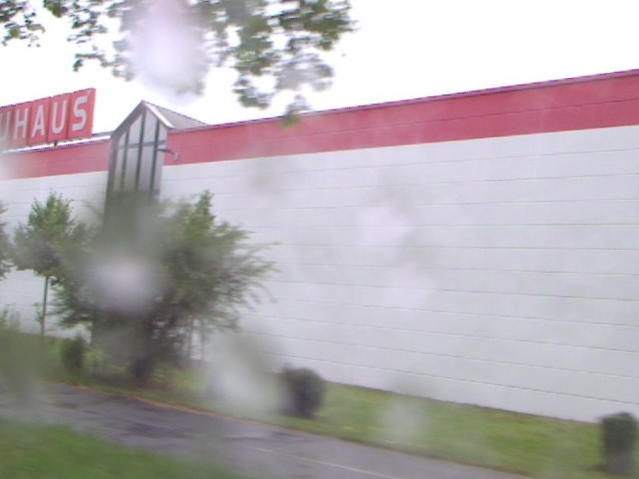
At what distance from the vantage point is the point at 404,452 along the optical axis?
12.5 m

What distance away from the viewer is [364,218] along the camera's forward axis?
1166 inches

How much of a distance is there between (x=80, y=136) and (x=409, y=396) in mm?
23758

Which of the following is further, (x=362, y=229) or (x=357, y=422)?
(x=362, y=229)

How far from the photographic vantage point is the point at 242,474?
9.01 metres

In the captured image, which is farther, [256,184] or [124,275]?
[256,184]

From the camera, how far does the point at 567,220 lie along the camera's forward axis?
79.7 ft

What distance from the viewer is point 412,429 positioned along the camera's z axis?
15.5m

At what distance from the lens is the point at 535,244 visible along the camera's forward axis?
24.9 metres

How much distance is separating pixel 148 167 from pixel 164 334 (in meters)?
26.6

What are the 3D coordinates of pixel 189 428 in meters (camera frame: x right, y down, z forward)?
(-1.92, 2.67, 13.02)

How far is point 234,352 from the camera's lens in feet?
109

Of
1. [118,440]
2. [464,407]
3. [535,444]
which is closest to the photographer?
[118,440]

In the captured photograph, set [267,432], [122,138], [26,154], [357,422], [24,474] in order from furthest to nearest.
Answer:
[26,154], [122,138], [357,422], [267,432], [24,474]

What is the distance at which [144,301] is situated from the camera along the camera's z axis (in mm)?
16829

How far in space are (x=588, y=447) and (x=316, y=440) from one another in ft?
17.7

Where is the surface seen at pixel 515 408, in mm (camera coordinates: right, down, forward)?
(5456, 4514, 24426)

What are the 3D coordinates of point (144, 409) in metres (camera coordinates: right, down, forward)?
(-2.85, 2.67, 14.50)

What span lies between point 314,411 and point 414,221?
43.9ft

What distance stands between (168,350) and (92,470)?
979 cm

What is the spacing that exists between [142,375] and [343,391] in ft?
28.8

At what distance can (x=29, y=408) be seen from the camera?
13155mm
